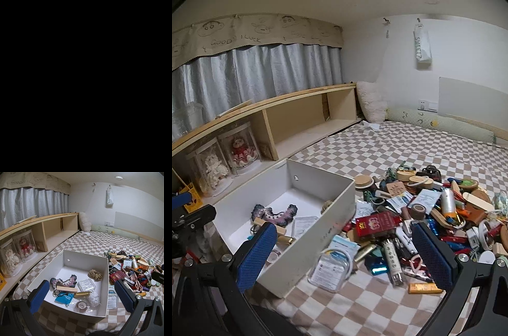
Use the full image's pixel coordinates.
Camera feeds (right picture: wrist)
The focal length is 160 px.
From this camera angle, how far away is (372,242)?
1.089 ft

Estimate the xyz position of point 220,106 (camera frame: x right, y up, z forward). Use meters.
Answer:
(-0.649, 0.345, 0.639)

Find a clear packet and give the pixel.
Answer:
[332,269]

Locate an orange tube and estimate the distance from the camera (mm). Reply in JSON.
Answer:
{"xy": [425, 287], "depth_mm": 215}

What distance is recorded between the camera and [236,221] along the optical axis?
384mm

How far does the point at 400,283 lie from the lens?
0.808 ft

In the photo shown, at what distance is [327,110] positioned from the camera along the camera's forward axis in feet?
4.10

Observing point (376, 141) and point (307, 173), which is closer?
point (307, 173)

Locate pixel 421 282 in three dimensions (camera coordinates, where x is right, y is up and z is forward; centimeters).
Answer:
(16.7, -23.4, 23.3)

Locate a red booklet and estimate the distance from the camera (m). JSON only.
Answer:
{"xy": [377, 222], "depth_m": 0.344}

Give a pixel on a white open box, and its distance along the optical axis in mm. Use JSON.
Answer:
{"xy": [318, 233], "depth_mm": 291}

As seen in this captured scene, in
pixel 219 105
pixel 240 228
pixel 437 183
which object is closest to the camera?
pixel 240 228

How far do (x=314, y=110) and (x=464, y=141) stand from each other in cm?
107.8

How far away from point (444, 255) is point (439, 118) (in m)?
1.22

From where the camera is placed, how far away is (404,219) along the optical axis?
364mm

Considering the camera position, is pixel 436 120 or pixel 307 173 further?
pixel 436 120

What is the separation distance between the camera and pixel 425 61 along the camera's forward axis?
84.6 cm

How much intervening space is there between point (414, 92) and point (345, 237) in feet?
3.95

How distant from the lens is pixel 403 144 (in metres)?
0.82

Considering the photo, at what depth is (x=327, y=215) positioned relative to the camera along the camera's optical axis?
0.30 m

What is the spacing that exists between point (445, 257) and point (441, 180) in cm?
54.0
